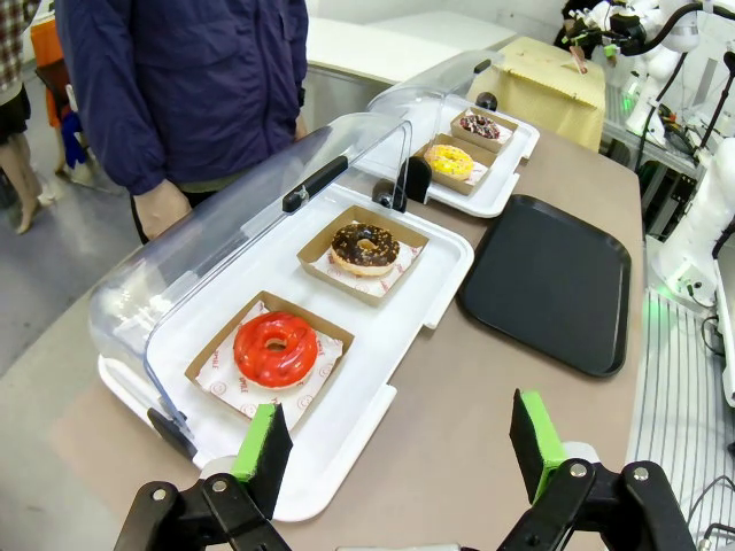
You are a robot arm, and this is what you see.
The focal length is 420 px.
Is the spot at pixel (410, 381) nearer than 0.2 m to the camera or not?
No.
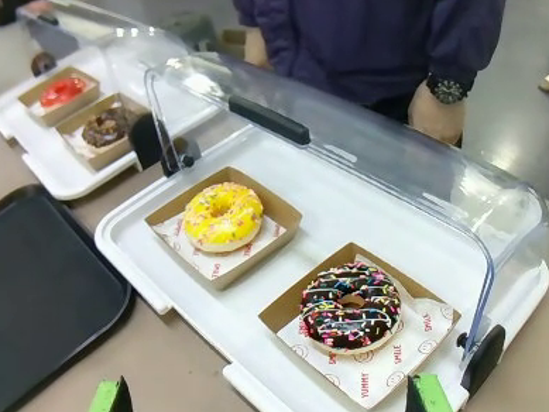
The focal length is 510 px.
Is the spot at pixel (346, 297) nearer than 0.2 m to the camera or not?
No.
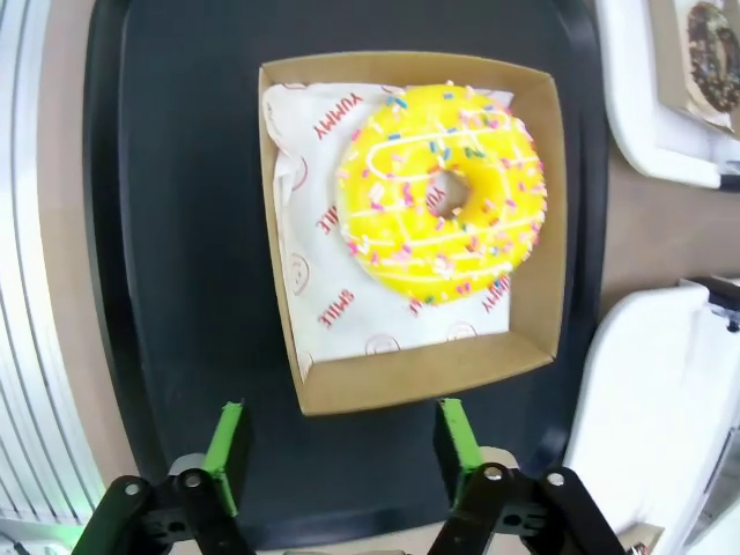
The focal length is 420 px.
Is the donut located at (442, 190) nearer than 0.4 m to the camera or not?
Yes.
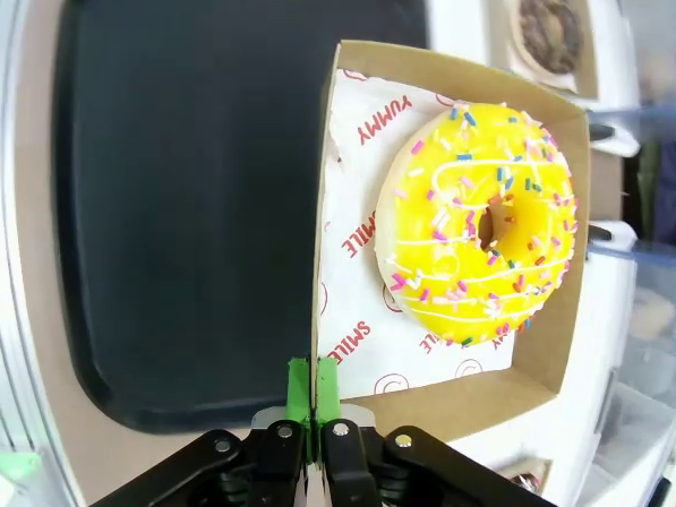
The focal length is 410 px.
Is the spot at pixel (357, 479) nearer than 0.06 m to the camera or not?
No.
